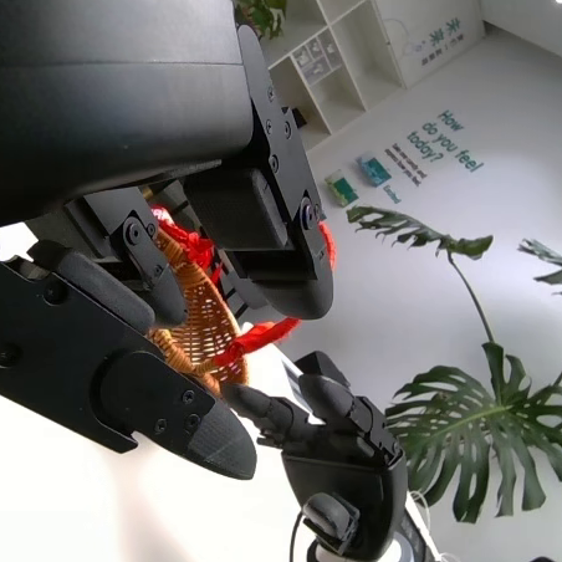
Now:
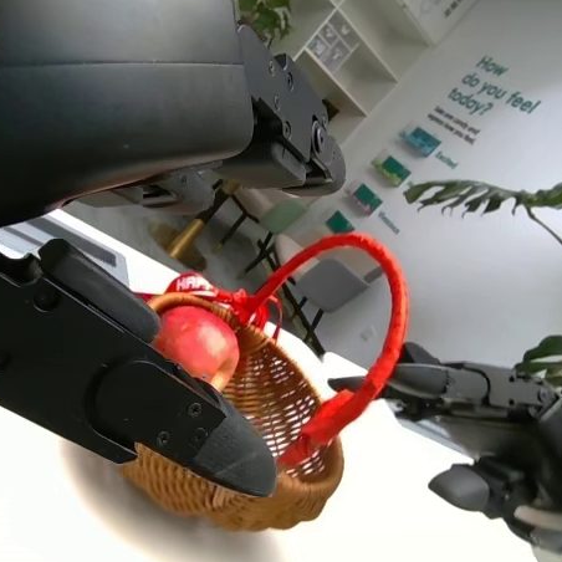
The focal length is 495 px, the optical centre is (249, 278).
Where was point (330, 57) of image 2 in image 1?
[311, 70]
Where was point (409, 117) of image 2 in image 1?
[369, 147]
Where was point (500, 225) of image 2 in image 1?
[421, 260]
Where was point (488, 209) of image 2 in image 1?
[415, 244]
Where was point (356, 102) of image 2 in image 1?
[324, 119]
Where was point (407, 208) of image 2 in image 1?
[347, 226]
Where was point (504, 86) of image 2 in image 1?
[456, 141]
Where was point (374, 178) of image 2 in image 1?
[325, 194]
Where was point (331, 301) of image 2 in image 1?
[257, 298]
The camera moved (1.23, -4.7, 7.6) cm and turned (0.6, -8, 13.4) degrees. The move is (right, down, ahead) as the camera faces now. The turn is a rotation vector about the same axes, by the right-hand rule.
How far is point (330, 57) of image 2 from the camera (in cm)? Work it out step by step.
Match in image 1: (311, 70)
Lens distortion: small
Without the rotation = (311, 70) rotated by (-0.6, 8, -13.4) degrees = (331, 55)
Parallax in y = 55 - 57 = -2 px, too small to triangulate
Estimated depth ≈ 375.2 cm
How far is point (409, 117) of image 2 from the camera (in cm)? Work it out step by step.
Match in image 1: (369, 147)
Lens distortion: small
Without the rotation = (369, 147) rotated by (-0.6, 8, -13.4) degrees = (409, 114)
Parallax in y = 114 - 117 = -3 px, too small to triangulate
Estimated depth ≈ 361.2 cm
